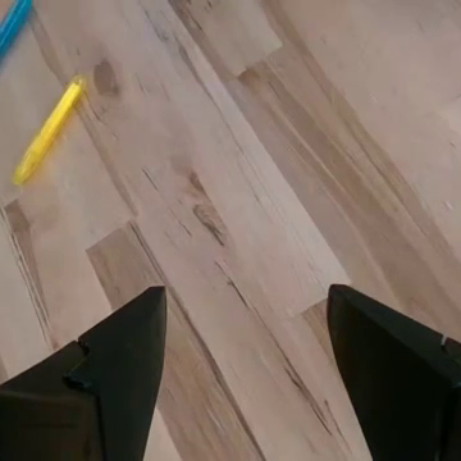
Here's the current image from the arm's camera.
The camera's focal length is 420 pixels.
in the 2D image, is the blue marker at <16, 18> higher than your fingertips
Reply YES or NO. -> YES.
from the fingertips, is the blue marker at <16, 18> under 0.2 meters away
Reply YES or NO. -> NO.
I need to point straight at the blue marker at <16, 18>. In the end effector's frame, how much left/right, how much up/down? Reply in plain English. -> Move the gripper 0.162 meters left and 0.097 meters up.
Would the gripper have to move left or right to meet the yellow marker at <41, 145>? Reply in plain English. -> Left.
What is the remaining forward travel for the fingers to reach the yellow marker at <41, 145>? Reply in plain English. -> 0.194 meters or so.
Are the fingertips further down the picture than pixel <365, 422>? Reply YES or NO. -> NO.
